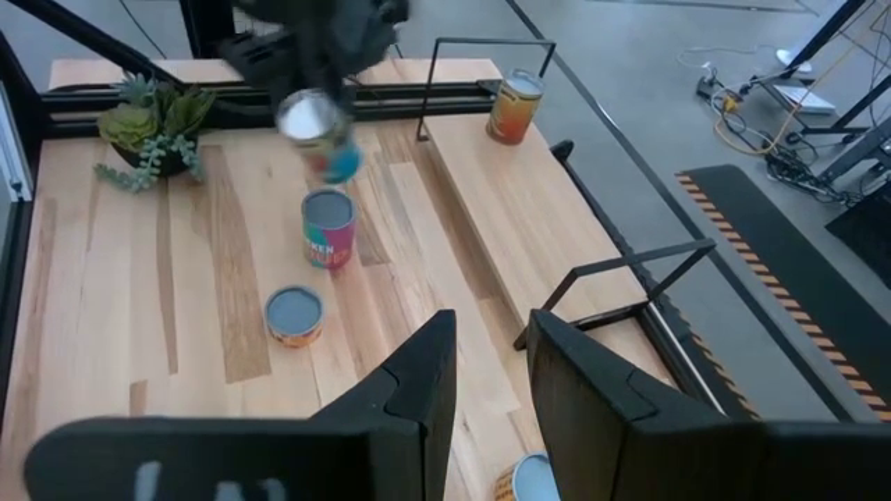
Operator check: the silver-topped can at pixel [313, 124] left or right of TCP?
Confirmed: left.

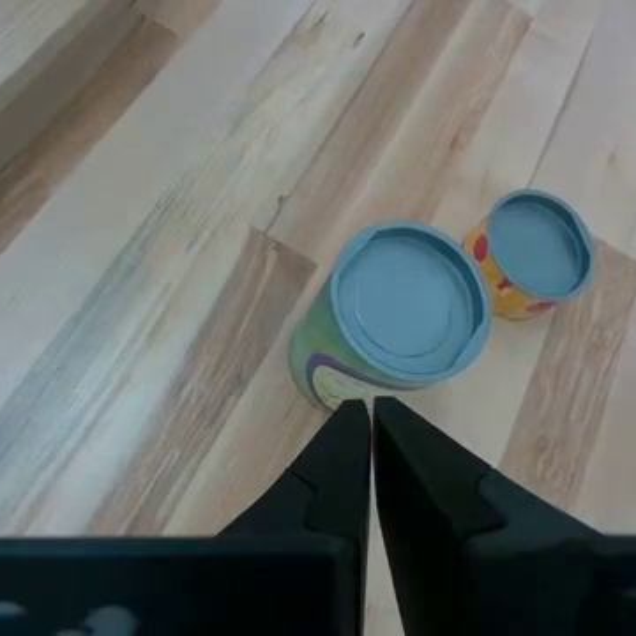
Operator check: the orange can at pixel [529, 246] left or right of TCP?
Confirmed: right.

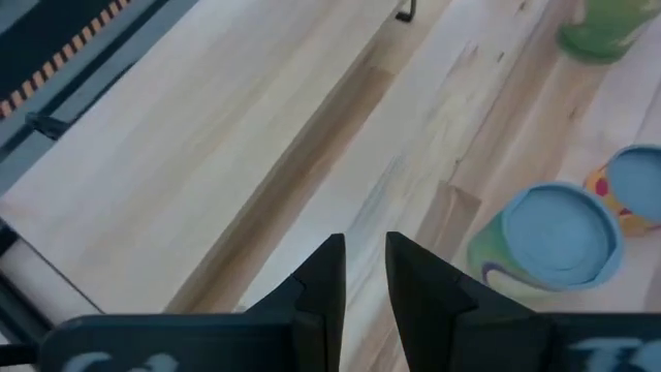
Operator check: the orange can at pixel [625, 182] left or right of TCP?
Confirmed: right.

